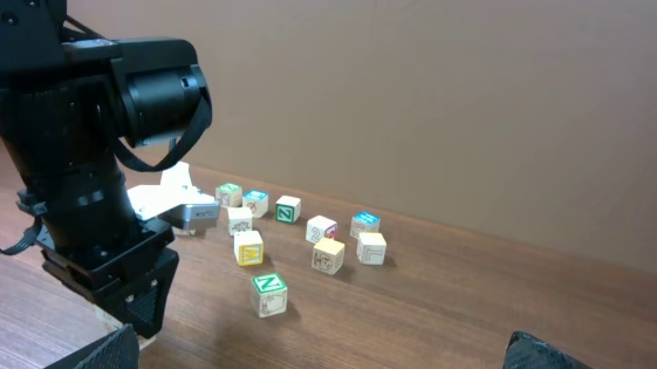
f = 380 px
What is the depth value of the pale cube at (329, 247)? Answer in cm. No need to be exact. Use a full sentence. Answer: The pale cube at (329, 247) has a depth from the camera of 46 cm.
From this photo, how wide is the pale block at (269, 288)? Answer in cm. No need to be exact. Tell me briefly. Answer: The pale block at (269, 288) is approximately 4 cm in width.
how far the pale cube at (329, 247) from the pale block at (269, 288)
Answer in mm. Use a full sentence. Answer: The straight-line distance between the pale cube at (329, 247) and the pale block at (269, 288) is 110 mm.
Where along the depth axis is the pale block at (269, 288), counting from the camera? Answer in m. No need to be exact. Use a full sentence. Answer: The estimated depth of the pale block at (269, 288) from the camera is 0.37 m.
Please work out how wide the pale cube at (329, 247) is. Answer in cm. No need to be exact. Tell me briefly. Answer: The width of the pale cube at (329, 247) is 4 cm.
